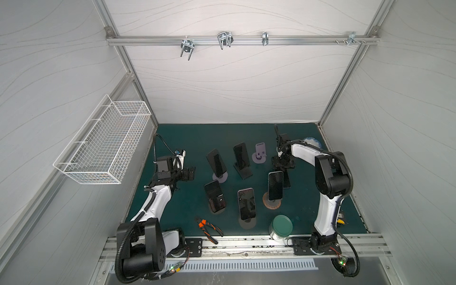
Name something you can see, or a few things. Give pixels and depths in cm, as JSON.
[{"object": "orange black pliers", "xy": [202, 223], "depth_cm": 81.1}, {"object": "black square phone stand", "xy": [244, 171], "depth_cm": 99.3}, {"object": "white slotted cable duct", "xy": [290, 264], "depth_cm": 72.1}, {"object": "green lid jar", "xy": [281, 225], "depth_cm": 71.4}, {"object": "dark stand", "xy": [221, 211], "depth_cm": 82.6}, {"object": "lilac phone stand", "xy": [259, 157], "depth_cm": 100.7}]
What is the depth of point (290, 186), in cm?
93.5
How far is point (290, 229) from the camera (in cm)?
70.7
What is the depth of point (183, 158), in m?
0.809
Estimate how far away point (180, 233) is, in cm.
67.8
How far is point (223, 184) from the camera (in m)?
0.969
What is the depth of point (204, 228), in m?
0.796
